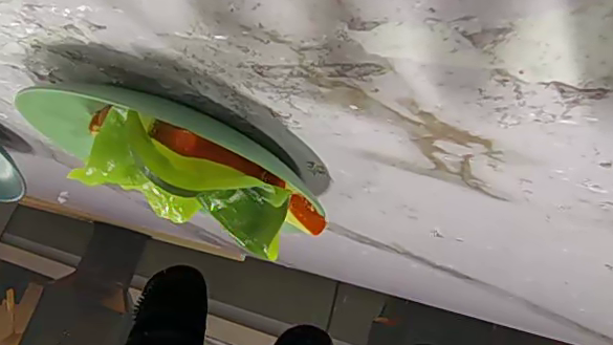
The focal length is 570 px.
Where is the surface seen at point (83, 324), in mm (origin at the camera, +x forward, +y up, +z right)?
(783, -216, -318)

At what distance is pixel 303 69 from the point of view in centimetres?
20.4

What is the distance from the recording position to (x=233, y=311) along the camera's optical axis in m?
0.701

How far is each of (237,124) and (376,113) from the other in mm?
86

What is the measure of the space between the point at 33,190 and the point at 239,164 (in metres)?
0.725

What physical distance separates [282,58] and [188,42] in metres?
0.040

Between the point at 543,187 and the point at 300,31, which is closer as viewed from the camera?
the point at 300,31

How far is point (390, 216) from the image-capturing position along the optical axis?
337mm

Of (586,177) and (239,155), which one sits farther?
(239,155)

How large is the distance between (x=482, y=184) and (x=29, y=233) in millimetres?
852

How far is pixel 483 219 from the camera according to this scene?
0.933 feet

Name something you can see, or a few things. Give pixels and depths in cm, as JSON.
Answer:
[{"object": "lettuce", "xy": [173, 185], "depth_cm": 24.0}]

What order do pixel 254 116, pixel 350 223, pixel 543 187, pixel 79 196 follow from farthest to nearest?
pixel 79 196
pixel 350 223
pixel 254 116
pixel 543 187

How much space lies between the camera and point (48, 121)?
31.6cm

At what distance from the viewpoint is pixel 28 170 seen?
693 mm

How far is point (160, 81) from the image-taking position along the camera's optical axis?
0.852 feet

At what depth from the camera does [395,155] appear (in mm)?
248

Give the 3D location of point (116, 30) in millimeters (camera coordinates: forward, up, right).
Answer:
(226, 57, -77)
